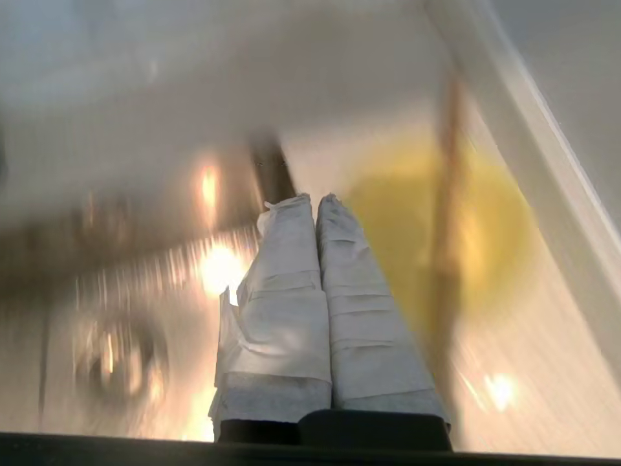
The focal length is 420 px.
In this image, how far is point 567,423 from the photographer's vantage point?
284mm

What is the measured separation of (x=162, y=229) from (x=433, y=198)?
22.3 cm

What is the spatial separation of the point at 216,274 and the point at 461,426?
21.3 centimetres

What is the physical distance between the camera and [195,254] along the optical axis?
345 millimetres

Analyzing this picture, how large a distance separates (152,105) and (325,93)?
5.79 inches

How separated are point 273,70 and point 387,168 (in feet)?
0.42

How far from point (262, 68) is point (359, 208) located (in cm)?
14.8

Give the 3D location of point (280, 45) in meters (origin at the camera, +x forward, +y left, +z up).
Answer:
(0.361, 0.027, 0.163)

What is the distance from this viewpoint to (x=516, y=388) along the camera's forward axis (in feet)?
0.97

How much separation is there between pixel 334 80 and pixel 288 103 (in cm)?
4.6

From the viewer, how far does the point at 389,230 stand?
1.079 ft

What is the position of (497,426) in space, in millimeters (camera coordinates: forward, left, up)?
(287, -124, -129)

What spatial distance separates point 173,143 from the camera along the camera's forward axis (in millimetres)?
337

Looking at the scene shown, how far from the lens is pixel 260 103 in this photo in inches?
13.78

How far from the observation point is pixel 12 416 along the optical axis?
0.33m

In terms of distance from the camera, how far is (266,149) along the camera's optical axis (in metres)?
0.34

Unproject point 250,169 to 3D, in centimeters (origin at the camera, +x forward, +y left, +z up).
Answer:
(34.2, 5.1, 5.2)

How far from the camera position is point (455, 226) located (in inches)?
12.91
